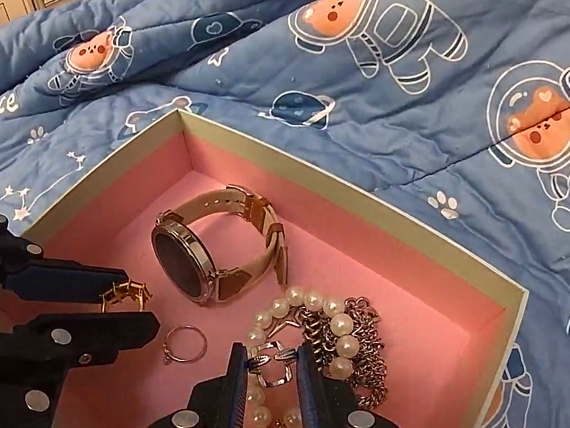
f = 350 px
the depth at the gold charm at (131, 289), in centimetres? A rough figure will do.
Approximately 15 cm
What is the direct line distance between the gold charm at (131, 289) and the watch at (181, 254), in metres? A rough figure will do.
Approximately 0.03 m
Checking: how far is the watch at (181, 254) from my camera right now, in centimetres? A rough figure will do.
Approximately 15 cm
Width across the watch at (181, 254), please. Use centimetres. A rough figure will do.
Approximately 6 cm
